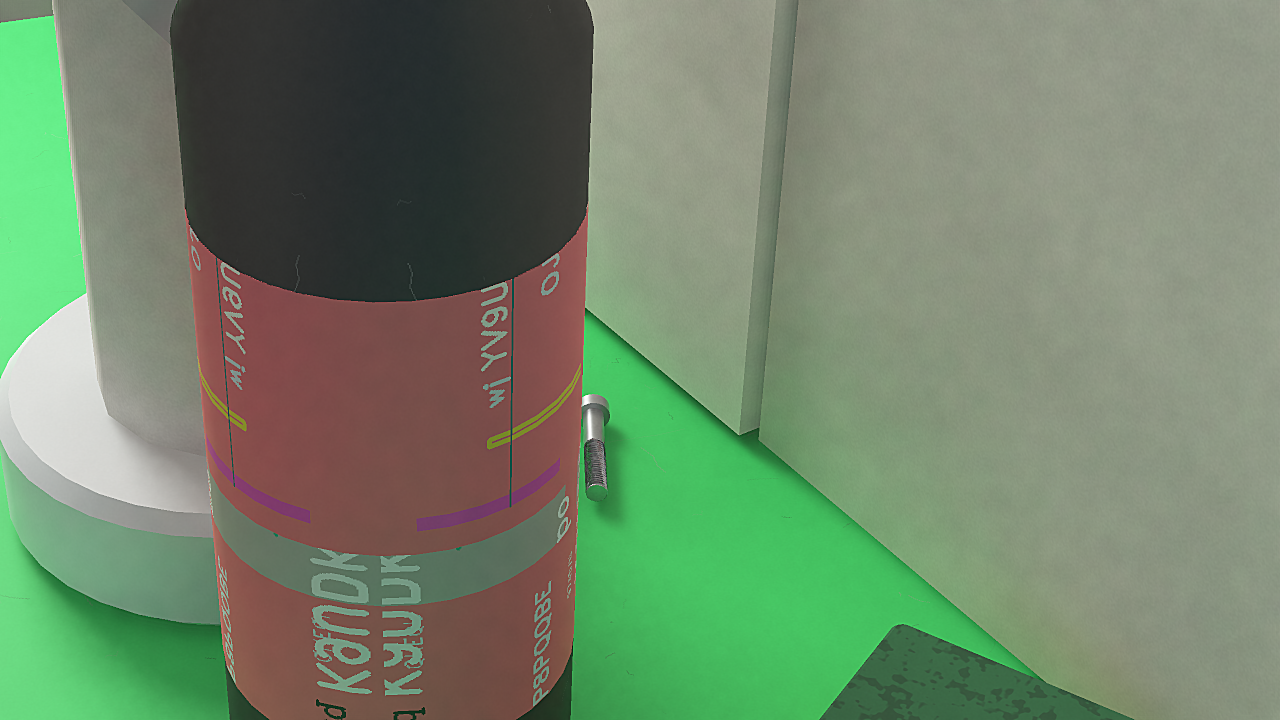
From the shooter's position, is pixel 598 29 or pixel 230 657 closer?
pixel 230 657

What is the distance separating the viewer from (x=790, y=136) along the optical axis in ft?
1.806

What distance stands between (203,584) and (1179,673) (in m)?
0.228

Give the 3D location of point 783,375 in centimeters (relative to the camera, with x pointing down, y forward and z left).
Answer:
(0.4, 58.6, -3.8)

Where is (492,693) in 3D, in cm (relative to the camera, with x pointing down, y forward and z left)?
(6.8, 44.7, 3.0)

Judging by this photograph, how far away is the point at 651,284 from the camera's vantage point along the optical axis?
61.7 centimetres

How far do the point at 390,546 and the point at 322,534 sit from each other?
13 millimetres

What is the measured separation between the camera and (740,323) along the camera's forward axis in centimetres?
58.5

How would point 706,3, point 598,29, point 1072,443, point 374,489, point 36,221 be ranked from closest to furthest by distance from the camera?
point 374,489, point 1072,443, point 706,3, point 598,29, point 36,221

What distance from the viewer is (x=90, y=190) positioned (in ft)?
1.663

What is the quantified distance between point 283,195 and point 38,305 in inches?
11.70

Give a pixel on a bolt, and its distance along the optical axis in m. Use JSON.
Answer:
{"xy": [595, 445], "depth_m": 0.590}

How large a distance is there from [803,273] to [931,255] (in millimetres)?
54

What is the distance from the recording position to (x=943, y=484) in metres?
0.541

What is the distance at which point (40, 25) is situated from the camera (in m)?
0.799

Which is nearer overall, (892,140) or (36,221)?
(892,140)

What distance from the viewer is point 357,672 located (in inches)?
17.09

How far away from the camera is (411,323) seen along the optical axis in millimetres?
387
